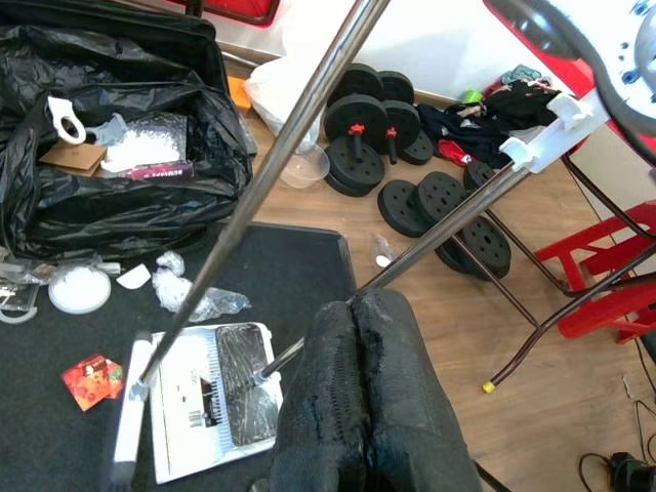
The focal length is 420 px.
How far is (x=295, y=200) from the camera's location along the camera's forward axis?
3.860 ft

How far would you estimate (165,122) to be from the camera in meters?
0.905

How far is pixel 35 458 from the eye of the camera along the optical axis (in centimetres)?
66.2

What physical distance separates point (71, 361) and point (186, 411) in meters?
0.222

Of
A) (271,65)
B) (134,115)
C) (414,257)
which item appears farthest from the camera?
(271,65)

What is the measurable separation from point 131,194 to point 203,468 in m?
0.514

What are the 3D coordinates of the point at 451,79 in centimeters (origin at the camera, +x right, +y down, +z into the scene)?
(46.6, -67.7, 165.7)

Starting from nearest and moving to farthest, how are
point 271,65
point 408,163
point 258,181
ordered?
1. point 258,181
2. point 271,65
3. point 408,163

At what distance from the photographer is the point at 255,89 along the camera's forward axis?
1201mm

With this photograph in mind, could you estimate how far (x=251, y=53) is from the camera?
1327 mm

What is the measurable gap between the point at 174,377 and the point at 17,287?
324 mm

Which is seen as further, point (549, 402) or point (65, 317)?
point (549, 402)

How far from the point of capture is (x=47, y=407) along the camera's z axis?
698 mm

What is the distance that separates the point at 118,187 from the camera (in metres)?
0.746

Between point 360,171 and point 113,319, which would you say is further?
point 360,171

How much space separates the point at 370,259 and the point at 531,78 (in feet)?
3.661

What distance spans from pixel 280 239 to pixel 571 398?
1.007 metres

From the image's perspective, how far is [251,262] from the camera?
1.005 metres

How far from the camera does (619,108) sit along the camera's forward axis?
0.888 ft

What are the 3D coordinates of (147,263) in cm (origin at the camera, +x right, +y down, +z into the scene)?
(-39.2, 2.9, 87.7)

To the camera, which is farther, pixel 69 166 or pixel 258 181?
pixel 69 166

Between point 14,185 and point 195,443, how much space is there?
531 millimetres

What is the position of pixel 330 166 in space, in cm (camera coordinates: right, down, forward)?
(-1.0, -24.6, 123.9)
